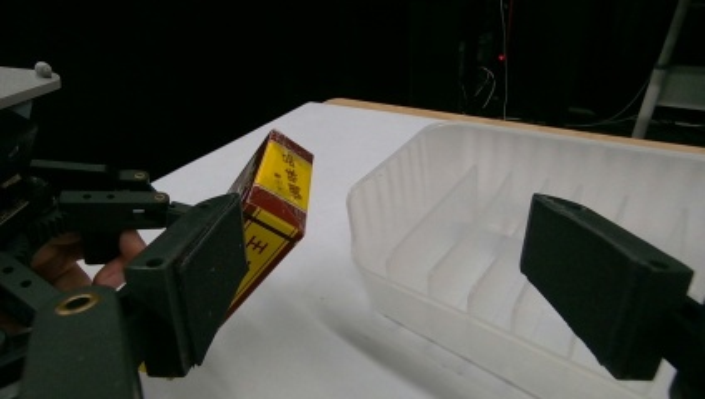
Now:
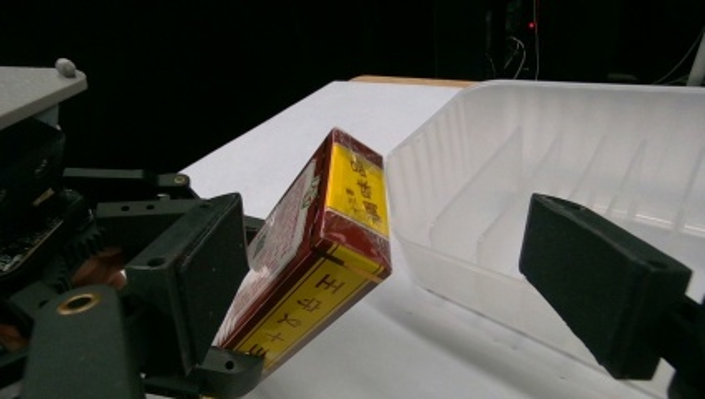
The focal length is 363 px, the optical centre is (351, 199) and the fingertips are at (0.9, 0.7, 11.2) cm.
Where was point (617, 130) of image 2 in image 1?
[558, 174]
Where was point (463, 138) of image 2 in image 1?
[423, 172]
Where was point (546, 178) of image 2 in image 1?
[498, 212]
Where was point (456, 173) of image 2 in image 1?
[415, 205]
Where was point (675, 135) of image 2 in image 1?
[605, 182]
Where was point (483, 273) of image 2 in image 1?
[432, 303]
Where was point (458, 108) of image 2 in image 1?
[420, 145]
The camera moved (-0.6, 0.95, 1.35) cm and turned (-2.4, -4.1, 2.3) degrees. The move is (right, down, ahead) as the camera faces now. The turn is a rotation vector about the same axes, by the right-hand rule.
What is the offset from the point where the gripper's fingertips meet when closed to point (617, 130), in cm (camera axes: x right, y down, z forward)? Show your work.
Match in image 1: (558, 174)
Lens distortion: small
With the camera's turn undone = (558, 174) rotated by (2.4, 4.1, -2.3) degrees = (593, 148)
Disparity in x = 593 − 617 = -24 px
Pixels from centre = 593 − 351 = 242 px
Depth = (focal length × move right − pixels from centre × move ahead) / disparity = (363 × (-0.6) − 242 × 1.35) / (-24) = (-217.8 − 326.7) / (-24) = -544.5 / (-24) = 22.7 cm
Right of the camera ≈ 16.8 cm
Down from the camera ≈ -4.3 cm
From the fingertips = (right, down, depth) − fingertips = (16.8, -4.3, 22.7) − (0.9, 0.7, 11.2) = (15.9, -5.0, 11.5) cm
Between the fingers? no
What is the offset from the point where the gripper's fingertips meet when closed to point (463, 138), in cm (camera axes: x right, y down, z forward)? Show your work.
Match in image 1: (423, 172)
Lens distortion: small
With the camera's turn undone = (423, 172) rotated by (2.4, 4.1, -2.3) degrees = (449, 153)
Disparity in y = 153 − 138 = 15 px
Pixels from centre = 153 − 199 = -46 px
Depth = (focal length × move down − pixels from centre × move ahead) / disparity = (363 × 0.95 − (-46) × 1.35) / 15 = (344.85 − (-62.1)) / 15 = 406.95 / 15 = 27.1 cm
Right of the camera = (x − centre x) × depth / focal length = (463 − 351) × 27.1 / 363 = 8.4 cm
Down from the camera = (y − centre y) × depth / focal length = (138 − 199) × 27.1 / 363 = -4.6 cm
From the fingertips = (right, down, depth) − fingertips = (8.4, -4.6, 27.1) − (0.9, 0.7, 11.2) = (7.5, -5.3, 15.9) cm
Between the fingers? no
